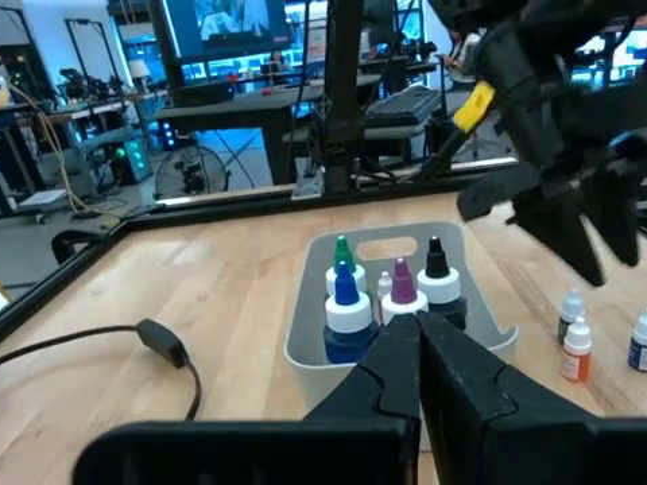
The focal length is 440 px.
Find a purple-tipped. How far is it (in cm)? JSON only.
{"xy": [402, 278], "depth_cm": 25.6}
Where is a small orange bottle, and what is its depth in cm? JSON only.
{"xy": [578, 337], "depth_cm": 31.3}
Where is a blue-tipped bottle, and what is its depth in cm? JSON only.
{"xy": [351, 329], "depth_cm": 26.4}
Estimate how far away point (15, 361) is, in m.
0.418
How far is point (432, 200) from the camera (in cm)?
72.3
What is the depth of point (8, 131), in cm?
343.3
